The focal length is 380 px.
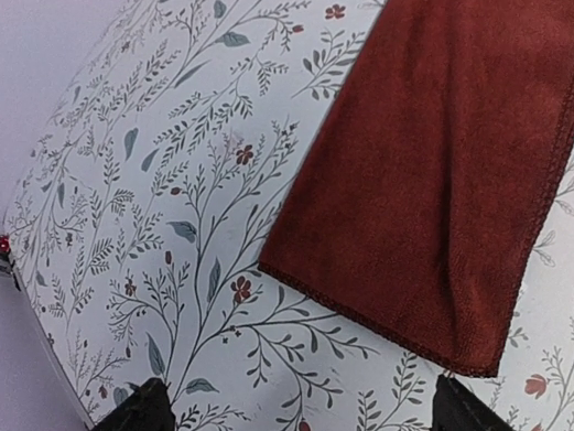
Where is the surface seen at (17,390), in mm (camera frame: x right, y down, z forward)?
(-294, 189, 305)

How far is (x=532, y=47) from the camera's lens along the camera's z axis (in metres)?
0.17

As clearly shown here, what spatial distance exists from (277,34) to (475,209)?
199 millimetres

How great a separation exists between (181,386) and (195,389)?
0.042 feet

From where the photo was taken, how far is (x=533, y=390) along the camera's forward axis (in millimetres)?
143

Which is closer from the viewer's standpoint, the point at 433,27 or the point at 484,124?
the point at 484,124

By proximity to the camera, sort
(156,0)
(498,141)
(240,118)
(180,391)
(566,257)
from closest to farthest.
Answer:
1. (566,257)
2. (498,141)
3. (180,391)
4. (240,118)
5. (156,0)

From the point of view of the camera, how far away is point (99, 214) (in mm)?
316

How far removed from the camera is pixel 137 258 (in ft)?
0.91

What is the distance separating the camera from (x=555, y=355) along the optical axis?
0.14 m

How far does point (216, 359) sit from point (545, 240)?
0.20 metres

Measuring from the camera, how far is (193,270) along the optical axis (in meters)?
0.25

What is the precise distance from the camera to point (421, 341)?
0.16 metres

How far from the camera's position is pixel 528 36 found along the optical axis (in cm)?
17.5

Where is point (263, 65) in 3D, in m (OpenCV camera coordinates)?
(-0.018, -0.113, 0.267)

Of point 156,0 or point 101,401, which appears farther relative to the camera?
point 156,0

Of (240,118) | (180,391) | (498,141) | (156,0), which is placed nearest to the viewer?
(498,141)

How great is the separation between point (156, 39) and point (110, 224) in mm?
196

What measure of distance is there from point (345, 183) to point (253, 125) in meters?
0.09

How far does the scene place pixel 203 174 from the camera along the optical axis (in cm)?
26.7

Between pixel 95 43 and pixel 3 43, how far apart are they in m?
0.12

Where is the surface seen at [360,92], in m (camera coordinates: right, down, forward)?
(0.045, -0.075, 0.217)
